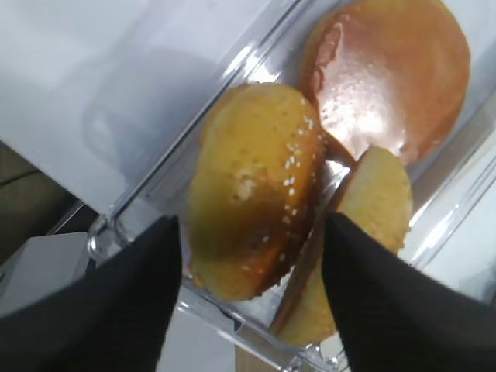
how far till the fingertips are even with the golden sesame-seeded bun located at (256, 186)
0.6 centimeters.
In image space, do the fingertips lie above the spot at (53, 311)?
Yes.
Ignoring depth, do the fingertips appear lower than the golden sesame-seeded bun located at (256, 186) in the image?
Yes.
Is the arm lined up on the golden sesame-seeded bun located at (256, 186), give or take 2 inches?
Yes.
